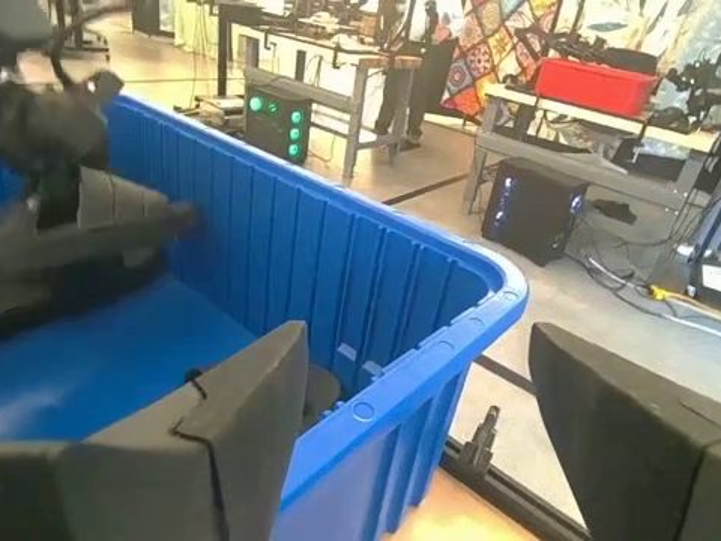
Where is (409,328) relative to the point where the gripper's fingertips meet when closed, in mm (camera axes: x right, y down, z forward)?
(25, 28, 275)

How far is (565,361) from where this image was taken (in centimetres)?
8.8

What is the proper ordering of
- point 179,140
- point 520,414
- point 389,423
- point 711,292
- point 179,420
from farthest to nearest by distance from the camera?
1. point 711,292
2. point 520,414
3. point 179,140
4. point 389,423
5. point 179,420

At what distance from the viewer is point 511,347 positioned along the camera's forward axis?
83.18 inches

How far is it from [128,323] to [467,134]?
5.269 metres

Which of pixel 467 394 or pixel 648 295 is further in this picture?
pixel 648 295

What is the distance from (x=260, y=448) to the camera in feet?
0.251

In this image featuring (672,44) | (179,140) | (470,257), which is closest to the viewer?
(470,257)

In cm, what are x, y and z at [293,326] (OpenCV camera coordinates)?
(-1.4, 1.2, 10.2)

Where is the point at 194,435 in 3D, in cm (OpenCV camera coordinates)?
(-2.1, 2.1, 6.1)

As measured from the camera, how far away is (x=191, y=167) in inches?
20.93

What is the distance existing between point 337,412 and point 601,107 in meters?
2.912

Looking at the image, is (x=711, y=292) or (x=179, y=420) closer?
(x=179, y=420)

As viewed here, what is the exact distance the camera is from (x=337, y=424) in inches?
7.09

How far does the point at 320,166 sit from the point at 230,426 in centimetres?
380.2

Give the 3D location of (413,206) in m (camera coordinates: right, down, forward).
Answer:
(0.370, -0.440, 3.340)

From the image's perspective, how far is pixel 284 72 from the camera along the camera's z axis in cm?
376.6

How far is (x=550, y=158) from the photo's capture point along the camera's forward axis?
2.833 metres

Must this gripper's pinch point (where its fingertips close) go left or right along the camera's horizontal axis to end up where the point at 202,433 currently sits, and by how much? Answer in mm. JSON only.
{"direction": "left", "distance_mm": 34}

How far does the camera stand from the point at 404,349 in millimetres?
391

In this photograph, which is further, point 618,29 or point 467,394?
point 618,29

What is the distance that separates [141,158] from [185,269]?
5.69 inches

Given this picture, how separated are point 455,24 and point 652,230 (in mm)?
3671

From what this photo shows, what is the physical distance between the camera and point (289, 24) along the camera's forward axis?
362.7cm

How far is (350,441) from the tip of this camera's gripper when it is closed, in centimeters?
8.1

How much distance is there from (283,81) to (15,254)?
3.610m

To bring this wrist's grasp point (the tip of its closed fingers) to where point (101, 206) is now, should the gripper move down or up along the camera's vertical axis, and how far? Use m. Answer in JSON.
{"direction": "up", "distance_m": 0.075}
